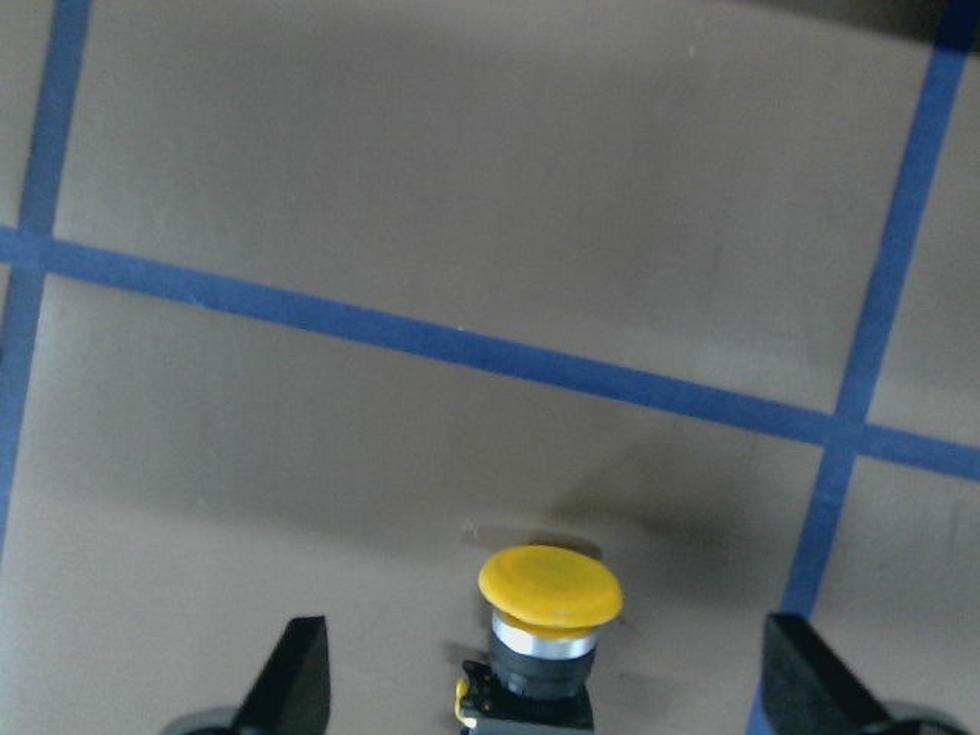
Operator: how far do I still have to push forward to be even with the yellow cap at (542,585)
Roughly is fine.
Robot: Something like 0.02 m.
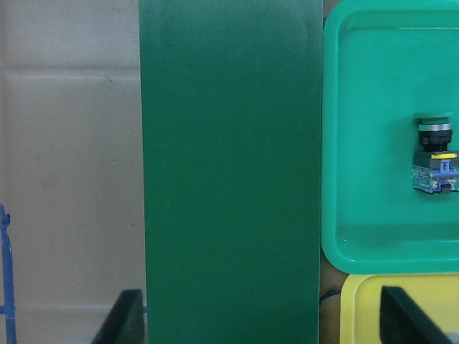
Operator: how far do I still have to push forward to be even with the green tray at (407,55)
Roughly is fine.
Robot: Something like 0.24 m.
